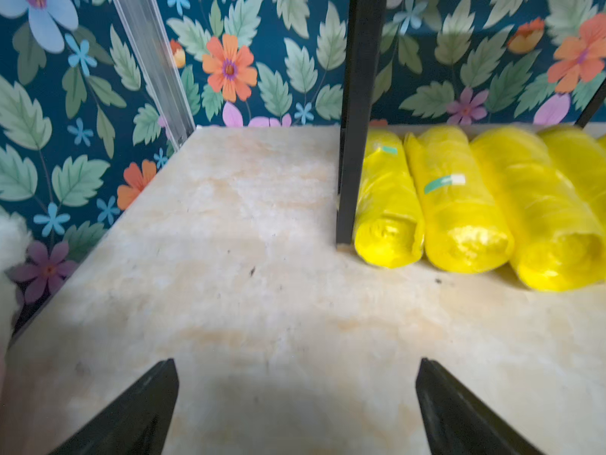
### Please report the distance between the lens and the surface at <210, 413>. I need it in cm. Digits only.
15

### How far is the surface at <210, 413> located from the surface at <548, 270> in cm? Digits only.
23

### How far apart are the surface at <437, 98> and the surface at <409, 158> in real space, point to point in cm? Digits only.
22

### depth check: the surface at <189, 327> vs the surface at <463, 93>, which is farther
surface at <463, 93>

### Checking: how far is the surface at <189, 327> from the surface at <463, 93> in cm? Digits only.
47

